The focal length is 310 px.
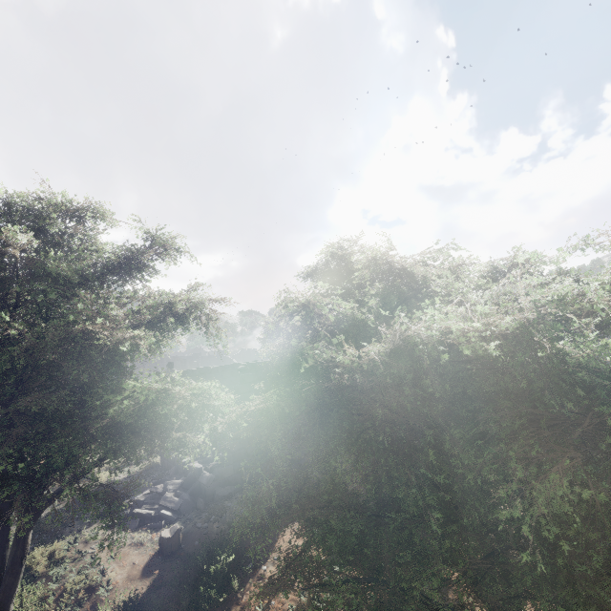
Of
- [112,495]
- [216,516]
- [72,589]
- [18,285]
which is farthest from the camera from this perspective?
[216,516]

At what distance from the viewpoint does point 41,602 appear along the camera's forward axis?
7.07 m

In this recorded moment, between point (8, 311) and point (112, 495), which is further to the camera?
point (8, 311)

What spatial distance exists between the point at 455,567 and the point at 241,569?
690 cm

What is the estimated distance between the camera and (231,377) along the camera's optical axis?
18250 mm

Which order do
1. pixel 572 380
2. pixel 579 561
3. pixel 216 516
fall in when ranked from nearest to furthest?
pixel 572 380, pixel 579 561, pixel 216 516

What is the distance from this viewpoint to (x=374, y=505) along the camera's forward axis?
5.42 meters

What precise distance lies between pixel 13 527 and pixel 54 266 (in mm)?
9885

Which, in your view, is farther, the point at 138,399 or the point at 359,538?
the point at 138,399

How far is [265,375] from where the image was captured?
13.4m

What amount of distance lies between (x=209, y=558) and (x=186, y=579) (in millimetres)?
615

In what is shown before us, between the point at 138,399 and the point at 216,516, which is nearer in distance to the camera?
the point at 138,399

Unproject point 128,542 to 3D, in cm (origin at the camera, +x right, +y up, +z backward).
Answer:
(-529, -708, -912)

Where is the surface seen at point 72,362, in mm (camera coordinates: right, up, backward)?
(-3776, -919, -4941)

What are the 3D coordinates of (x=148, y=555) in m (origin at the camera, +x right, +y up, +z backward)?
(-4.40, -7.00, -8.56)

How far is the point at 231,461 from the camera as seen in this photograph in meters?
11.6

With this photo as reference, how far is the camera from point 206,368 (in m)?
17.4

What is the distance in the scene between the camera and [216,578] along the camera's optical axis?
7480mm

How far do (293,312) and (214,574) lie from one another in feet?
24.9

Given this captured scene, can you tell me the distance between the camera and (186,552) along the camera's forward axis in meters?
8.74

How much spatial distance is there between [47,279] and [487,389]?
23.5 feet

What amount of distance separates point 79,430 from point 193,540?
6.43 metres

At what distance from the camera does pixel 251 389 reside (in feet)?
42.2
